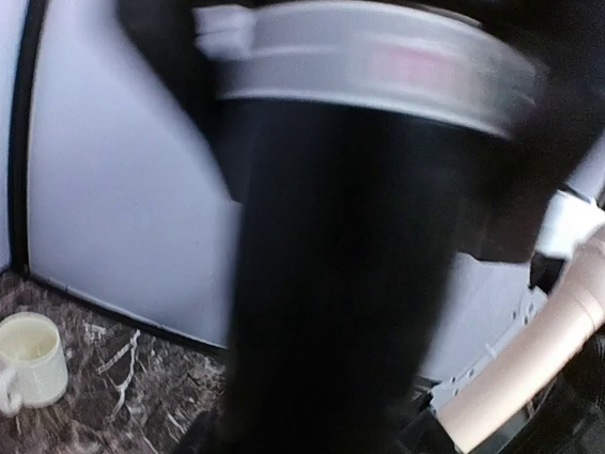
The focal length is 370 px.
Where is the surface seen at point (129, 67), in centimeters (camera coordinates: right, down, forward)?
(-25.5, -24.1, 47.3)

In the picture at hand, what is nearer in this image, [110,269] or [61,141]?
[61,141]

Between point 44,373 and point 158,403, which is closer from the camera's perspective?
point 44,373

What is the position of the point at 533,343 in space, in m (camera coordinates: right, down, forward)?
(0.127, 0.062, 0.166)

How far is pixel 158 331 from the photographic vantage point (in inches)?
23.88

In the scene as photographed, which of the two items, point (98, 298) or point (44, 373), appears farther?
point (98, 298)

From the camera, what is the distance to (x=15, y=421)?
1.042 feet

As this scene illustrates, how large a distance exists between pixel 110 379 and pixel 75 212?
30.3 cm

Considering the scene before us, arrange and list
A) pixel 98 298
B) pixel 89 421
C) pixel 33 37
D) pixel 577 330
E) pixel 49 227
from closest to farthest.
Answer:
pixel 577 330 < pixel 89 421 < pixel 33 37 < pixel 49 227 < pixel 98 298

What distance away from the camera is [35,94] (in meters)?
0.484

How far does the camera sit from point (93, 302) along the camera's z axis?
0.608m

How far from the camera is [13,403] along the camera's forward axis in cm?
31.9

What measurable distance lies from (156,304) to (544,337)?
0.618 meters

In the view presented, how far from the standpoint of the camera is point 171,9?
3.5cm

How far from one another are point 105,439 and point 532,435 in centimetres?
45.9

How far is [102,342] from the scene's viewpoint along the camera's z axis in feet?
1.652

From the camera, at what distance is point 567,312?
0.526ft

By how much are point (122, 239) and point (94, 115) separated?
0.217m

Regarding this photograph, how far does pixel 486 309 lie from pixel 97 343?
2.234ft

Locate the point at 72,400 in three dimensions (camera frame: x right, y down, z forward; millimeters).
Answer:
(-310, 237, 390)

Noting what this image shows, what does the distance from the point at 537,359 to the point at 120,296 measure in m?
0.663

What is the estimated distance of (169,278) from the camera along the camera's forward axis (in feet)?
1.985

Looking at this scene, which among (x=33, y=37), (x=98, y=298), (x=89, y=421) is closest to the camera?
(x=89, y=421)
